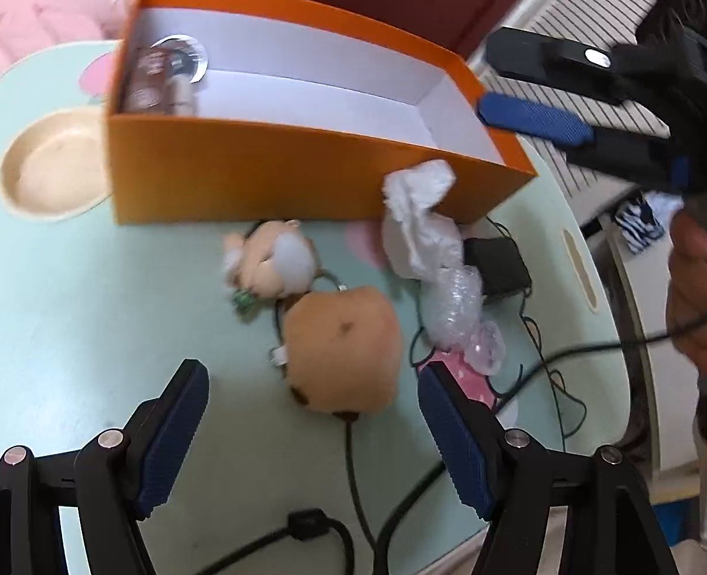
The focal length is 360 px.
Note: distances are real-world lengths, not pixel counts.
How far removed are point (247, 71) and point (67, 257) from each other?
0.571ft

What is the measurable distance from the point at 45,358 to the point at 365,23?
0.29 metres

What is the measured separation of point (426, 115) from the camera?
287 mm

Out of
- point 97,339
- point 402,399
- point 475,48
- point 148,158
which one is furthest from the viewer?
point 475,48

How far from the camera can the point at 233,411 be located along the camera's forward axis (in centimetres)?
15.5

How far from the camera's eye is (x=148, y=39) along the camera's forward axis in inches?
6.17

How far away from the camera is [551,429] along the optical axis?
240mm

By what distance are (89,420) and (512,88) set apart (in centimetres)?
102.8

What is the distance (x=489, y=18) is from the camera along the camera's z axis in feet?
2.43

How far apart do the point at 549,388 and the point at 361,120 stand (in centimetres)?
25.9

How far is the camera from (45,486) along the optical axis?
4.9 cm

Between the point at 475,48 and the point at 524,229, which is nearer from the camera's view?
the point at 524,229

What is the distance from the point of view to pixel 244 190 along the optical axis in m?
0.16

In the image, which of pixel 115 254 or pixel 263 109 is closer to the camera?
pixel 115 254

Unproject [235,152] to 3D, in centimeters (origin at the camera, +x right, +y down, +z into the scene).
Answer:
(-4.6, -5.3, 12.9)

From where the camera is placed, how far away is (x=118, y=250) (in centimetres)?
16.4

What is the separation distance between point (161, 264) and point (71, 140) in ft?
0.34

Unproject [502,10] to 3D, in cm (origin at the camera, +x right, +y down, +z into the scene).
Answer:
(44.1, -74.6, 70.5)

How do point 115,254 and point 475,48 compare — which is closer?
point 115,254

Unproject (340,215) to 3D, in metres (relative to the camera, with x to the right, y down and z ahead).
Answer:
(-0.007, -0.041, 0.204)

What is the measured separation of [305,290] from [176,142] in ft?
0.28

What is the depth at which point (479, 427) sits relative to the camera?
8.0 cm

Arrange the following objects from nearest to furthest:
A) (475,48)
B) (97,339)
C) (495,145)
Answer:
(97,339) < (495,145) < (475,48)
